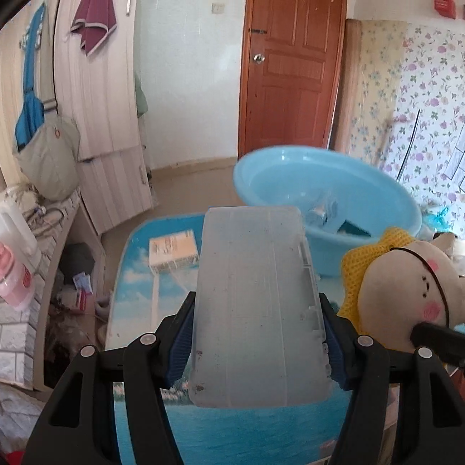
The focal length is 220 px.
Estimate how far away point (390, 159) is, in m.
1.39
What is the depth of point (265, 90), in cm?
137.8
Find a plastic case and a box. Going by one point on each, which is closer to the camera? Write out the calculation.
Plastic case: pixel (258, 336), depth ≈ 8.5 cm
Box: pixel (175, 250), depth ≈ 25.6 cm
Compare the depths: 8.5 < 25.6
Answer: plastic case
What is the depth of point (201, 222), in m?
0.34
